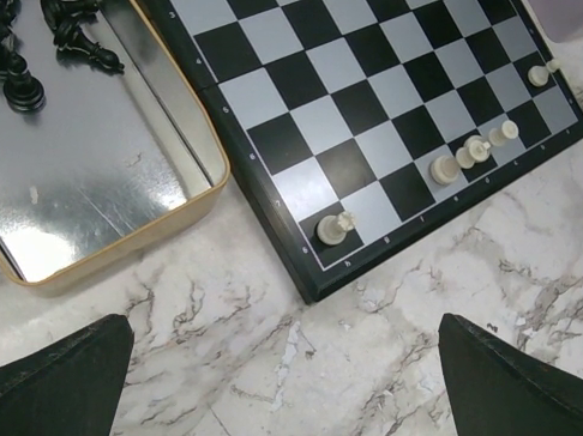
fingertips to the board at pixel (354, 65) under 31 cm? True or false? true
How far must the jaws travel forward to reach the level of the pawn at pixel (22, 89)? 16.7 cm
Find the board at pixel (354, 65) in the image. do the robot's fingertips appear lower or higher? lower
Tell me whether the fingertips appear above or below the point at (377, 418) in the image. above
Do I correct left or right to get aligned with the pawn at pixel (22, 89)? left
